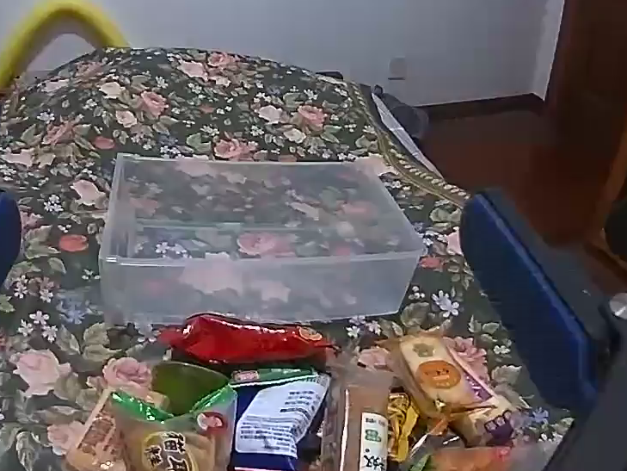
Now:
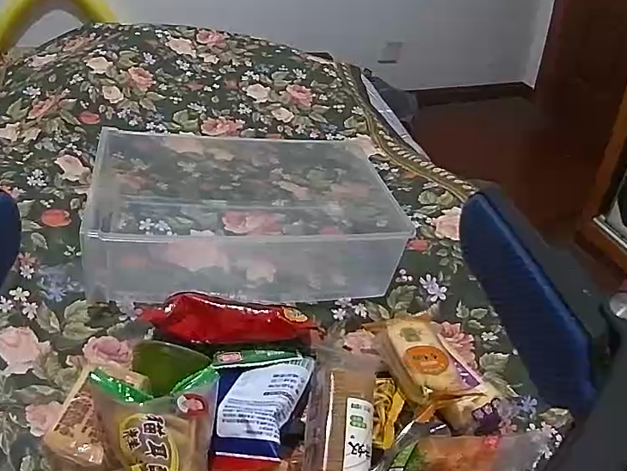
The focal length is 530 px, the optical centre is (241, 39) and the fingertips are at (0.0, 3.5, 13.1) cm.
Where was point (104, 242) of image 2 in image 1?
[122, 266]
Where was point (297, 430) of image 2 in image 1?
[313, 445]
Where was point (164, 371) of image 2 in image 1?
[183, 390]
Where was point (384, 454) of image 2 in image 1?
[399, 466]
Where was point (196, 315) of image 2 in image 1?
[213, 336]
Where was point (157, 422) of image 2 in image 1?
[178, 439]
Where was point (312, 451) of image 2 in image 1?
[328, 465]
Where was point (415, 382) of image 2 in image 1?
[428, 396]
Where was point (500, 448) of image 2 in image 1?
[511, 458]
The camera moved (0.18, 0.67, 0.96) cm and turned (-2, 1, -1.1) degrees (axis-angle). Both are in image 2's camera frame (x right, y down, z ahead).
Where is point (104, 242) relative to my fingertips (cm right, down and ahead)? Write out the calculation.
In image 1: (122, 266)
Lens distortion: too large to triangulate
Estimated depth ≈ 33.7 cm
Right of the camera ≈ -9.4 cm
Down from the camera ≈ 13.9 cm
Offset = (right, down, depth) - fingertips = (-9.4, 13.9, 33.7) - (0.0, 3.5, 13.1) = (-9.4, 10.4, 20.6) cm
If I closed now, would that point be between the fingertips? no
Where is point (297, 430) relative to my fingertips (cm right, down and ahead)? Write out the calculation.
In image 1: (313, 445)
Lens distortion: too large to triangulate
Estimated depth ≈ 24.1 cm
Right of the camera ≈ 3.2 cm
Down from the camera ≈ 22.3 cm
Offset = (right, down, depth) - fingertips = (3.2, 22.3, 24.1) - (0.0, 3.5, 13.1) = (3.2, 18.8, 11.0) cm
If I closed now, would that point be between the fingertips? no
